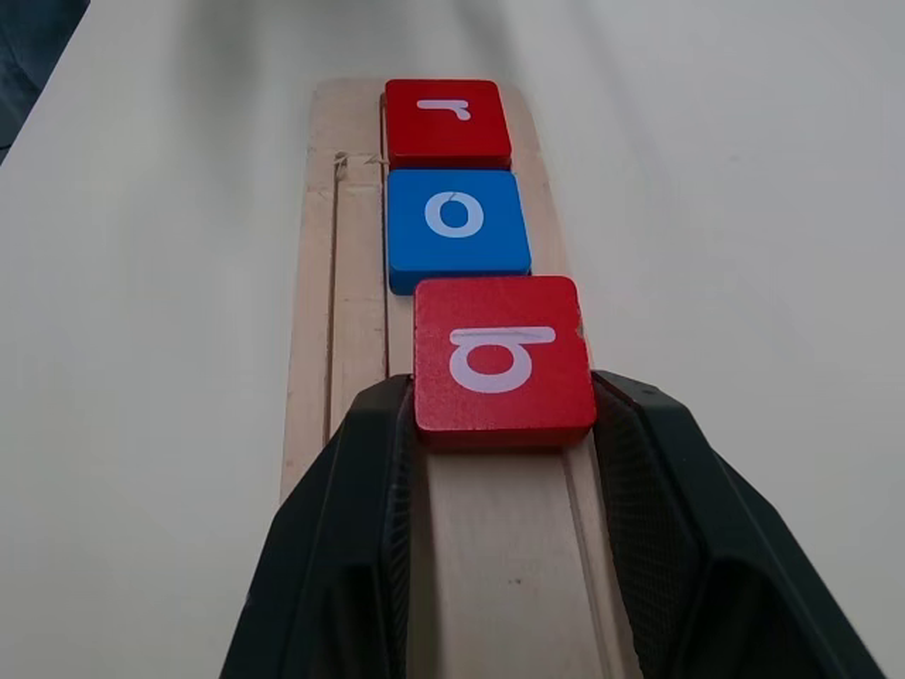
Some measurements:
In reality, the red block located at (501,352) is 29 mm wide.
